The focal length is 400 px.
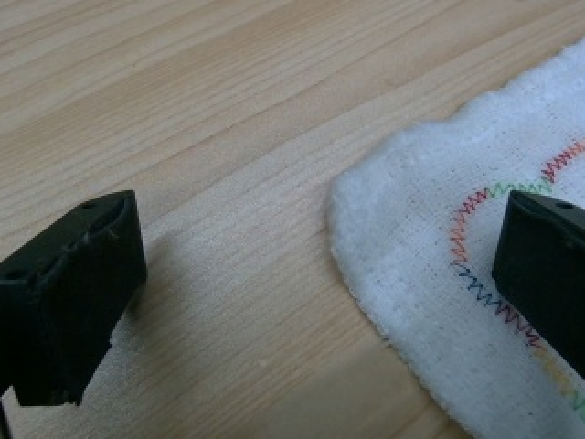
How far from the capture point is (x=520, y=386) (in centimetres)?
9.0

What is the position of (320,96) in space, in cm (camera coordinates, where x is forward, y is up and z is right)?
(12.0, 3.7, 0.8)

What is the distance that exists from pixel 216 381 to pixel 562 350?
0.228 feet

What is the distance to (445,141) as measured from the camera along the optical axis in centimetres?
11.4

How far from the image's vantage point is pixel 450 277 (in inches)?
3.90

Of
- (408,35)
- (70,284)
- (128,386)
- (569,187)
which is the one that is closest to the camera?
(70,284)

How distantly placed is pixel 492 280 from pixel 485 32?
8.6 centimetres

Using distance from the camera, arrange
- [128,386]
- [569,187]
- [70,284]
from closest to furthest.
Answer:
[70,284] < [128,386] < [569,187]

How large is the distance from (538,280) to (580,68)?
3.57 inches

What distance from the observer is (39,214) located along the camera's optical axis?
0.10 metres

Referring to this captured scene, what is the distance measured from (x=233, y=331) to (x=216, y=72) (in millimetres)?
78

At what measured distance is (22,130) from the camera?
0.11 metres

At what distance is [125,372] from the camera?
0.09 metres

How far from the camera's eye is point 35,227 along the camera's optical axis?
0.10 metres

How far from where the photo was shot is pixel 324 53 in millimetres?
126

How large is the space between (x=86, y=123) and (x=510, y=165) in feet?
0.40

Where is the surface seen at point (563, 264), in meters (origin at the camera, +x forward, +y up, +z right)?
(0.071, -0.008, 0.049)

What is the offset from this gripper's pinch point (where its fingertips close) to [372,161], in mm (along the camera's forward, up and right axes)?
(3, 12, 18)

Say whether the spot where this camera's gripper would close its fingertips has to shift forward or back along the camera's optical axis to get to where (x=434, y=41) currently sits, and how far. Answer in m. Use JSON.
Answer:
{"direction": "forward", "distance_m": 0.022}

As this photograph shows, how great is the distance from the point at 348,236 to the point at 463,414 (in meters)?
0.05

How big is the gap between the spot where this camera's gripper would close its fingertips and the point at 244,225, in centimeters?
1.9

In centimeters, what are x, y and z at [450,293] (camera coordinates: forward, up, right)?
(9.7, -1.8, 3.9)

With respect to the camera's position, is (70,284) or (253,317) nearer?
(70,284)

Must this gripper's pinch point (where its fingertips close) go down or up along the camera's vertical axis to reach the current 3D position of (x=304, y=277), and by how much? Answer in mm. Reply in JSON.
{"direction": "down", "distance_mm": 19}

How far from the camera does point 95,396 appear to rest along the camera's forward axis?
0.09 meters

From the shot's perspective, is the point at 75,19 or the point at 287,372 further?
the point at 75,19

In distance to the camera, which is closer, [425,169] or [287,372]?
[287,372]
